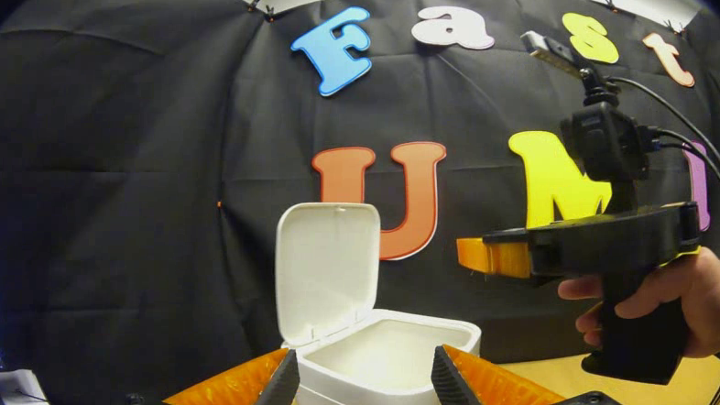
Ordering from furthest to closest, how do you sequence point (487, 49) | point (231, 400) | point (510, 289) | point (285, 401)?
1. point (487, 49)
2. point (510, 289)
3. point (285, 401)
4. point (231, 400)

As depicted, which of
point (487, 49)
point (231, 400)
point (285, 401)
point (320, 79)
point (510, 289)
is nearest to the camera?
point (231, 400)

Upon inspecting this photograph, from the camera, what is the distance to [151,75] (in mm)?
568

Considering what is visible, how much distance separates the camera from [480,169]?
0.622 metres

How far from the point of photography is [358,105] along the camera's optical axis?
732 millimetres

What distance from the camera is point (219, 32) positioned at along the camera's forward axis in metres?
0.737

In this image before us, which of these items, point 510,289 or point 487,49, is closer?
point 510,289

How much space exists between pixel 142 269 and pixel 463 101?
0.896 metres

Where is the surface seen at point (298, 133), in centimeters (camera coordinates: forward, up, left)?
(76.2, 21.4, 16.7)

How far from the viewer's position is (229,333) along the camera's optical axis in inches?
26.79

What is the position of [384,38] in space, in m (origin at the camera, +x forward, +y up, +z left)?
(0.743, 0.553, -0.064)

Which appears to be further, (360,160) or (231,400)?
(360,160)

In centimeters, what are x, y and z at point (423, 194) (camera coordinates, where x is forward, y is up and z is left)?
(65.3, 2.2, -14.4)

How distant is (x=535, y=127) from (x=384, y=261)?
0.518 metres

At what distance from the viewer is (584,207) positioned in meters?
0.526

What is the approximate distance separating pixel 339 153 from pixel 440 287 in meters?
0.436

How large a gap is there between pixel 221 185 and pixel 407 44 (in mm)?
687

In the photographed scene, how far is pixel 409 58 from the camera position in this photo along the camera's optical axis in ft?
2.341

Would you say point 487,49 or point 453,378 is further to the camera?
point 487,49

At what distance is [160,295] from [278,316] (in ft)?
1.602

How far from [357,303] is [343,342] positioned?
0.259ft

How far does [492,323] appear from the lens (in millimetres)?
565

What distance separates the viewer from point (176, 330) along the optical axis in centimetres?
56.0
